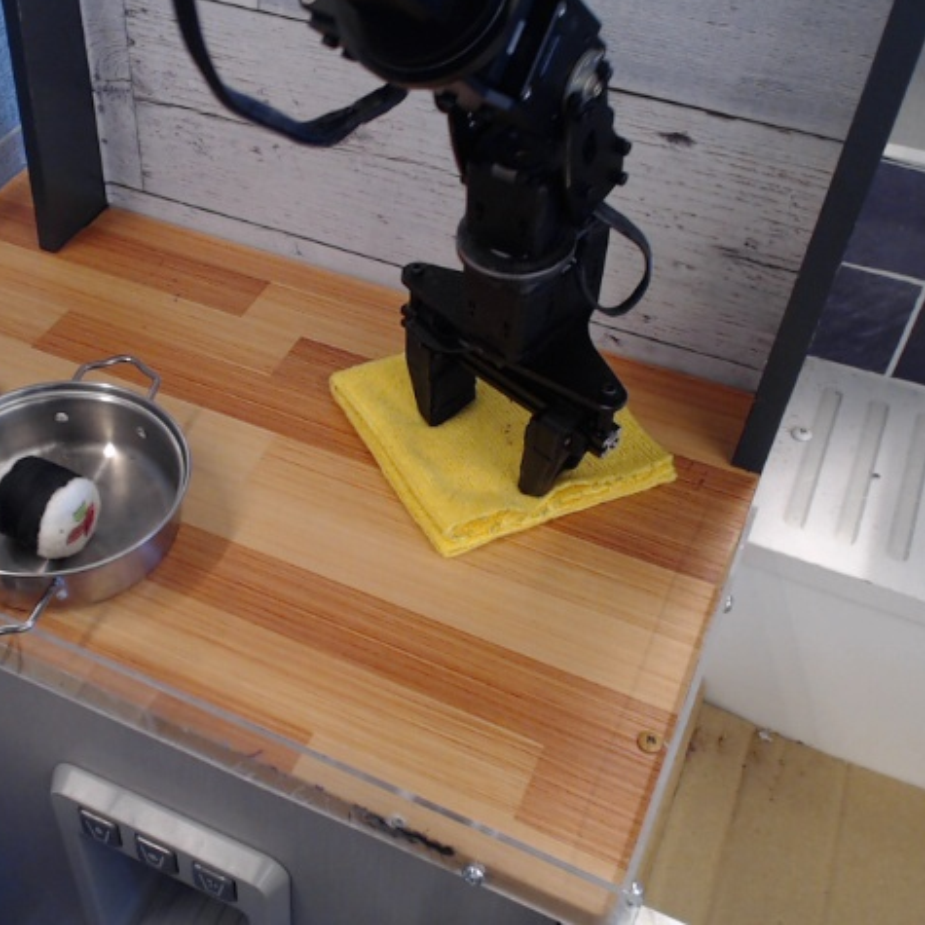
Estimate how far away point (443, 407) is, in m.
0.484
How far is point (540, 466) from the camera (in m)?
0.437
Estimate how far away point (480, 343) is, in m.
0.428
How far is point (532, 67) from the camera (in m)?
0.315
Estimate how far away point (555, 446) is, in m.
0.422
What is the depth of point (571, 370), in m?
0.416
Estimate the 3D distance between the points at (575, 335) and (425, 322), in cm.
6.0
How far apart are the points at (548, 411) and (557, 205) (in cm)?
8.2
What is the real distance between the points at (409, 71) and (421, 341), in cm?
18.2
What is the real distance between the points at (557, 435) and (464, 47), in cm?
17.8
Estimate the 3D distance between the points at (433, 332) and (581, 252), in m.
0.071
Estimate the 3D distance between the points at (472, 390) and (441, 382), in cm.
2.6
